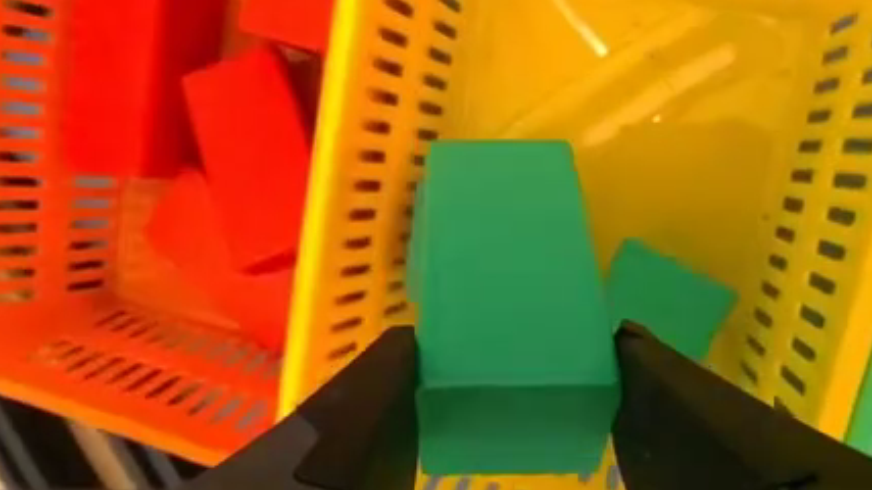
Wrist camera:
Tell me how wide the green block at pixel (517,397) is. A rough figure will do.
Answer: 29 millimetres
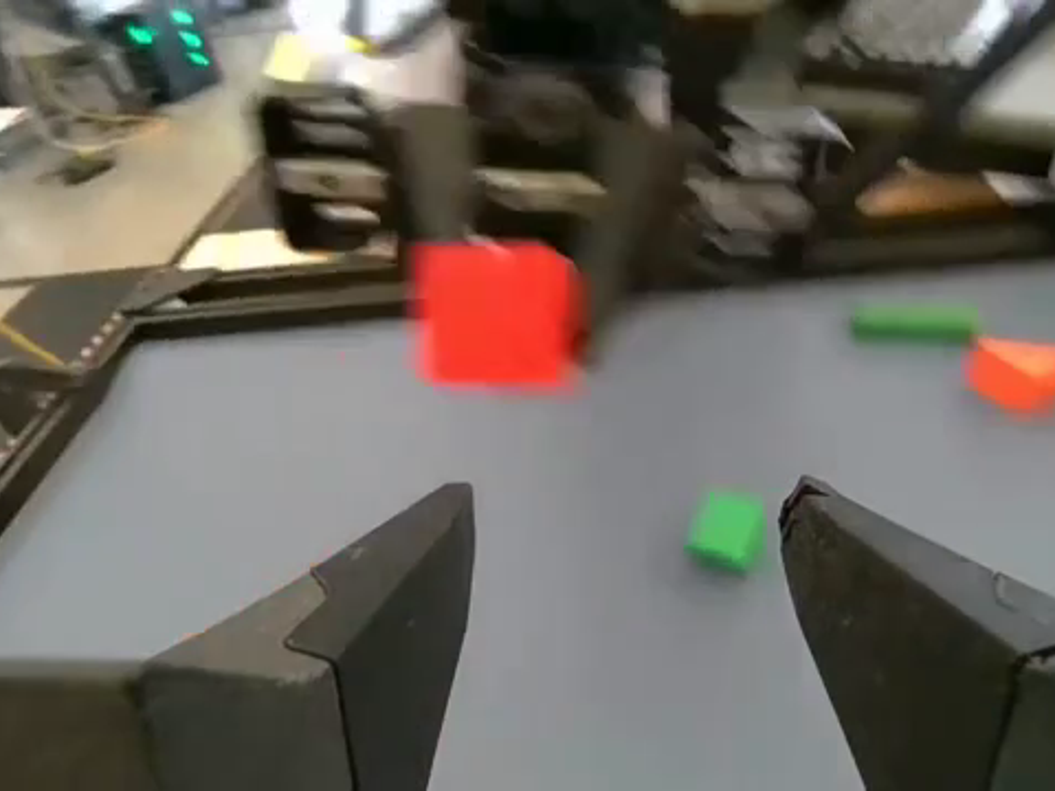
Tell me how wide the green cube at pixel (728,526) is. A rough figure will do.
Answer: 33 millimetres
